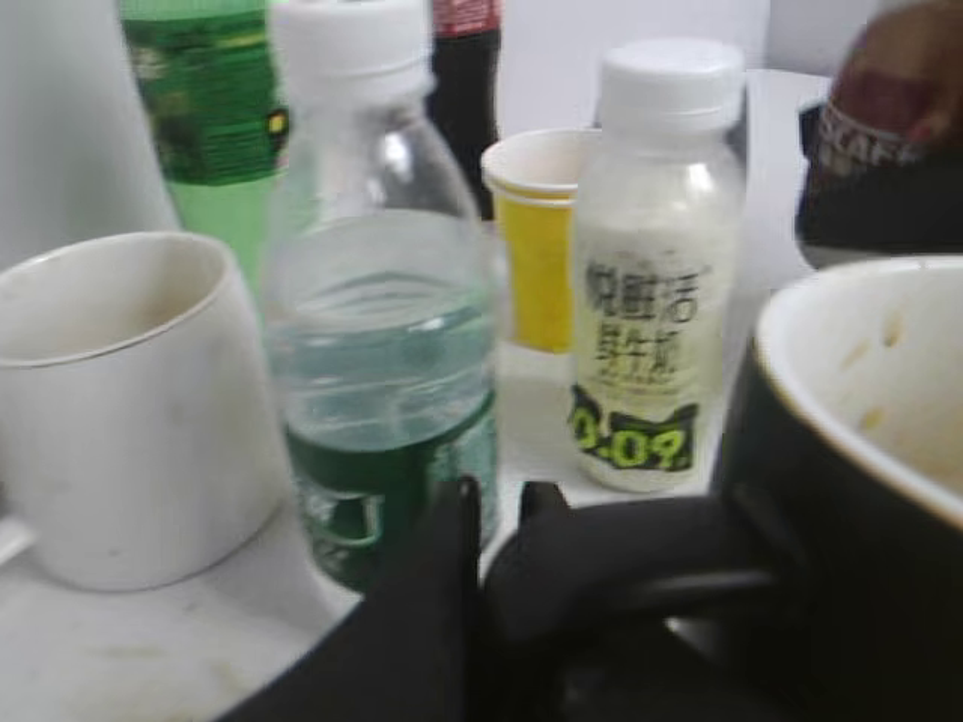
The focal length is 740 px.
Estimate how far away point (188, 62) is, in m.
0.258
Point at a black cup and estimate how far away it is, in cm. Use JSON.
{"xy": [817, 563], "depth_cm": 7.1}
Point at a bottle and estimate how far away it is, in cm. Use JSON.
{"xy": [659, 199], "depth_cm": 21.1}
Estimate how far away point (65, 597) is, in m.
0.237
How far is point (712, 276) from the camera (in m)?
0.219
